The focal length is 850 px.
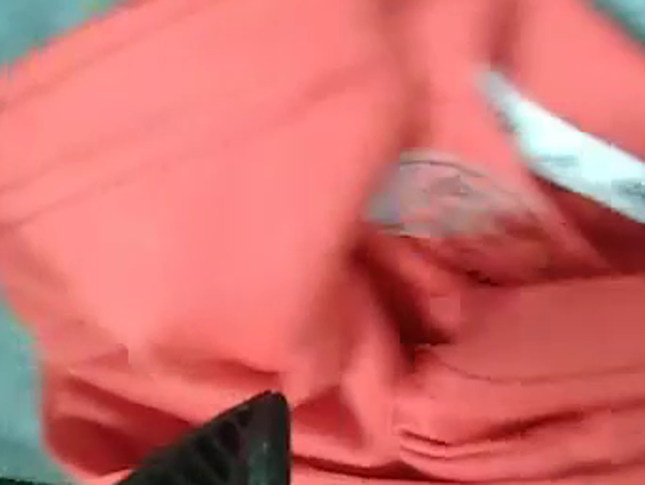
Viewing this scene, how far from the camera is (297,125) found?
123 millimetres

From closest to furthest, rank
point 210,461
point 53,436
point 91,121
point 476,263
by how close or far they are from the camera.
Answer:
point 210,461
point 91,121
point 476,263
point 53,436

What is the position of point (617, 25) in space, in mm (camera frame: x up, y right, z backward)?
(32, 44, -127)

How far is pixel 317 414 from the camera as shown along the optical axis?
0.537 feet

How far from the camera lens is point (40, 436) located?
222mm

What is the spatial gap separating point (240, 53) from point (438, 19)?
2.8 cm

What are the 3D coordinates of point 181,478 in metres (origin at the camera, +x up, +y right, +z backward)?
(-0.029, -0.018, -0.106)

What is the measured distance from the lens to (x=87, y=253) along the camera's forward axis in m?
0.140

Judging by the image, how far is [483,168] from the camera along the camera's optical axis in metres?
0.137

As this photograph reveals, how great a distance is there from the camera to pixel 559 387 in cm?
15.0

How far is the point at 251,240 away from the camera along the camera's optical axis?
0.130m

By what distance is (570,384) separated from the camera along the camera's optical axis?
15.0 centimetres

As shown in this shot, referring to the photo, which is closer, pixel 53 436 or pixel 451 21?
pixel 451 21

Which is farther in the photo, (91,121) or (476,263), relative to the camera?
(476,263)

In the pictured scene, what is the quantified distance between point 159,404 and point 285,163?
7.1 cm

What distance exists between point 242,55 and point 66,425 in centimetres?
9.6

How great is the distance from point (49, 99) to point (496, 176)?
71 millimetres

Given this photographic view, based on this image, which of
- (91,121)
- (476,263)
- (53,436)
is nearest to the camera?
(91,121)

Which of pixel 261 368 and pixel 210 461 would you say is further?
pixel 261 368

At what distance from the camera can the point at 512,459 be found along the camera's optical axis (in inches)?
6.24

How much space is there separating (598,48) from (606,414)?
67 mm

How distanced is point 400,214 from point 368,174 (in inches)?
0.97

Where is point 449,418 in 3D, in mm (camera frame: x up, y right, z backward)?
(-33, 24, -157)
